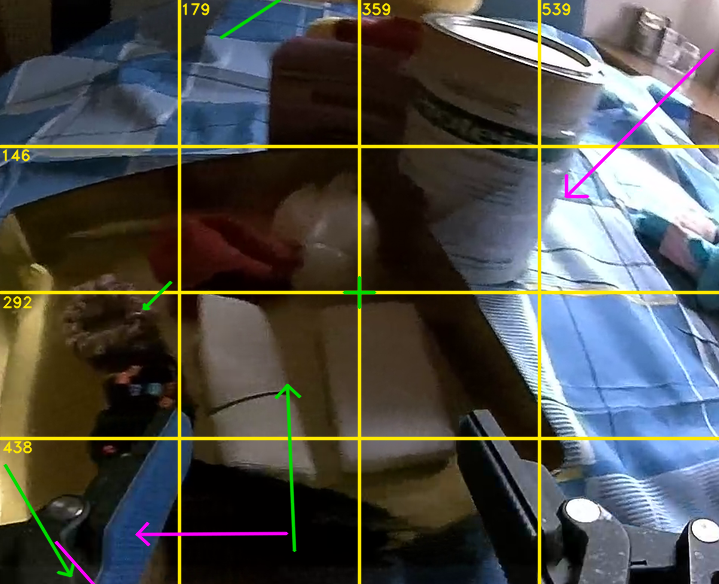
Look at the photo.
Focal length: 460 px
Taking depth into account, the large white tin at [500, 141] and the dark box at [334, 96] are 13.2 cm apart.
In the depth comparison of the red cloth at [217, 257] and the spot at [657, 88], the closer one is the red cloth at [217, 257].
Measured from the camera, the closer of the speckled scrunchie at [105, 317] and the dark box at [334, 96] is the speckled scrunchie.
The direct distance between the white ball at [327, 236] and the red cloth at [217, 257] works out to 6.9 cm.
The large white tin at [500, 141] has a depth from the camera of 25.3 cm.
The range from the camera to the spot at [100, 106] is 48.2 cm.
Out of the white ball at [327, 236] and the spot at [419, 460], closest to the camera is the spot at [419, 460].
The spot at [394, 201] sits 29.9 cm from the camera.
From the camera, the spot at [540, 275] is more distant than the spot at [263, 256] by 6.7 cm.
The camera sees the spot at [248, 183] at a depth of 33.2 cm.
